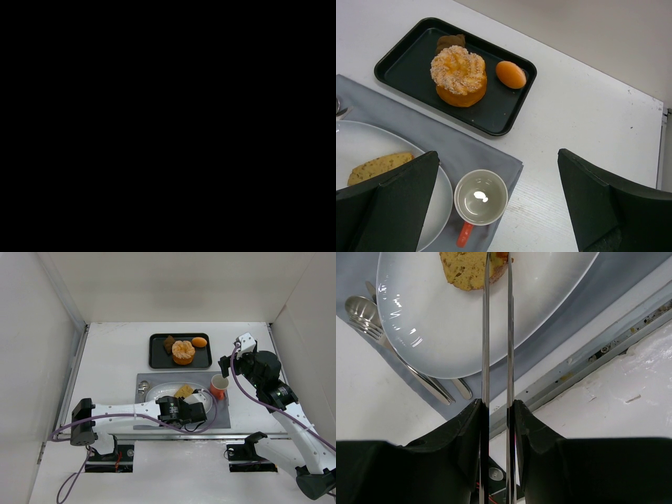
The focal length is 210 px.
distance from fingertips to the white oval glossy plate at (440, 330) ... 17.3 cm
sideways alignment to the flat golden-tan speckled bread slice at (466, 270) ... 3.5 cm left
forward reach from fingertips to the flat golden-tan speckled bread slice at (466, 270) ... 14.8 cm
